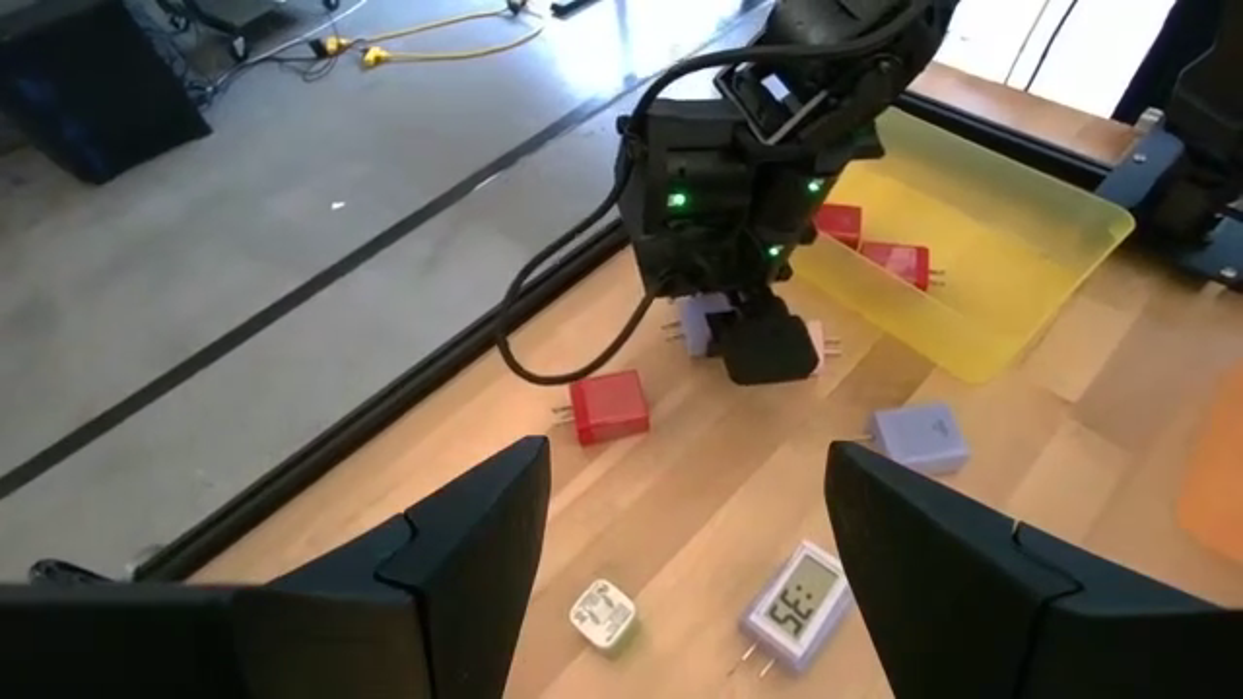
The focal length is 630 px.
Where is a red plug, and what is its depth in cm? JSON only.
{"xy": [606, 397], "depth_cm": 47.7}
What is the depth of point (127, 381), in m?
1.685
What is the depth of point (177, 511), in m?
1.432
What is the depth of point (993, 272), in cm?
55.0
